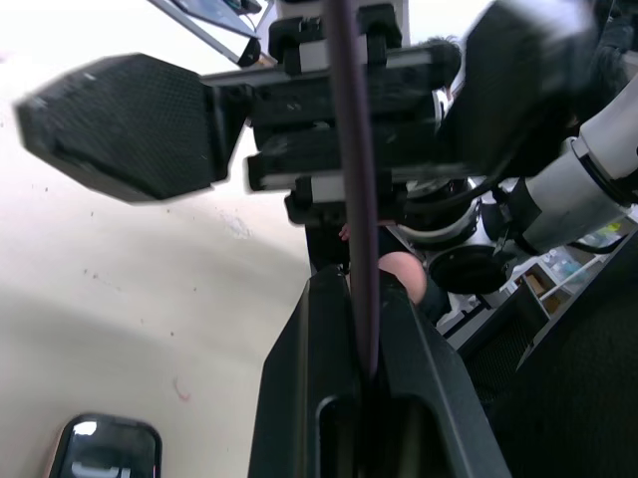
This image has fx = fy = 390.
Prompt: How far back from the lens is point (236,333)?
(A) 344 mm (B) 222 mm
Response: B

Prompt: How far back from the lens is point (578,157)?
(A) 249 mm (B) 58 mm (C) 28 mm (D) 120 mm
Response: A

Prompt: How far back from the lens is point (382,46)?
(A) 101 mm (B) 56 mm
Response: A

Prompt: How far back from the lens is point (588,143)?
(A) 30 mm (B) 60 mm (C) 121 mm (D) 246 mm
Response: D

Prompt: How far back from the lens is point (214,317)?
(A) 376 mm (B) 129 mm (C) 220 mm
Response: C

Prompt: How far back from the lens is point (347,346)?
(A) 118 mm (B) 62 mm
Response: B

